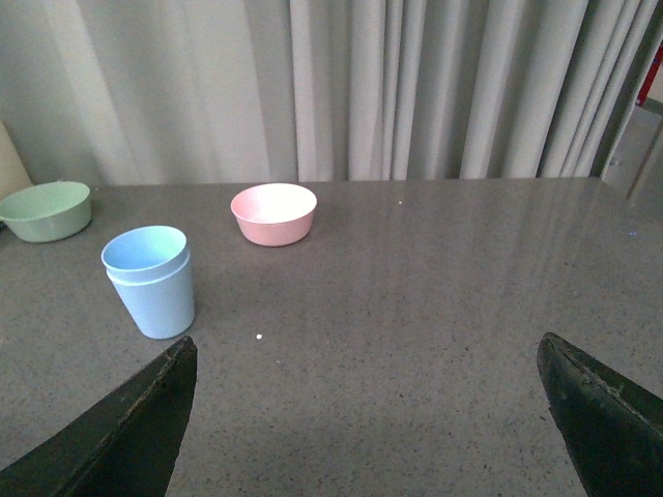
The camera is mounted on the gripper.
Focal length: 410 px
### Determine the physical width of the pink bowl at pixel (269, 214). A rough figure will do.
I'd say 11 cm.

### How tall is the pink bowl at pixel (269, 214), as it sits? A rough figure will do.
It's 5 cm tall.

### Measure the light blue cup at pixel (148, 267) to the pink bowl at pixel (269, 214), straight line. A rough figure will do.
About 23 cm, straight-line.

